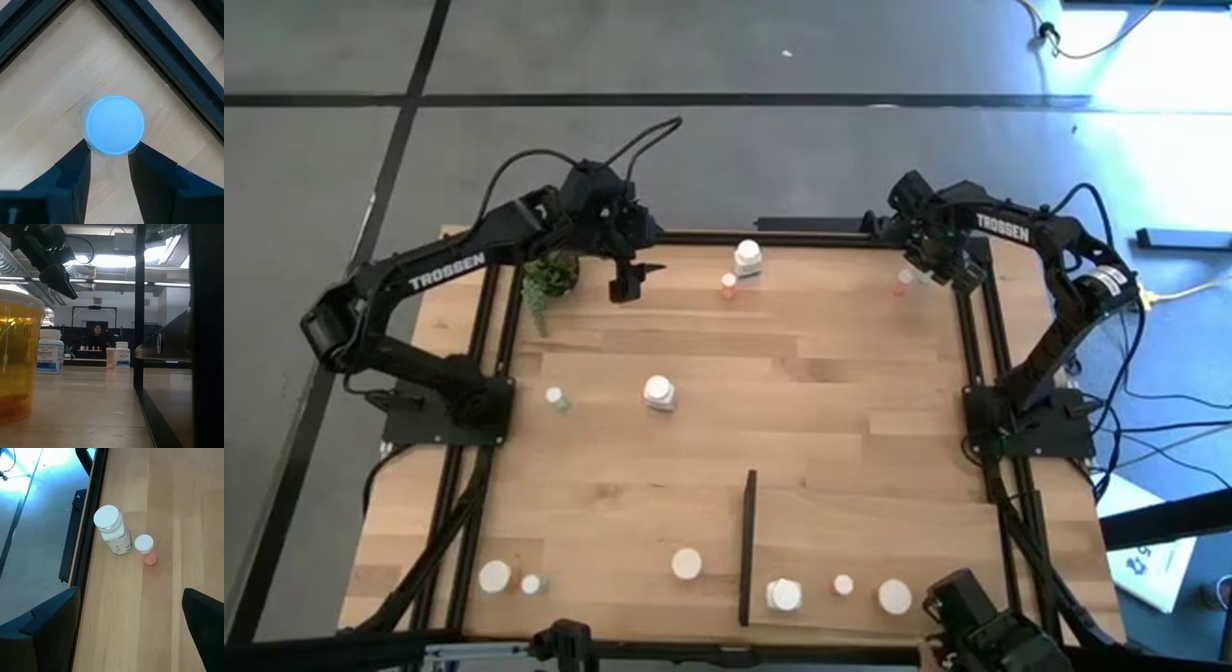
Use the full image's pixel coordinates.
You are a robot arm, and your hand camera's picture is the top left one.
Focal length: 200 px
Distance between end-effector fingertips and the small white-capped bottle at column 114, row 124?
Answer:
Approximately 2.8 centimeters
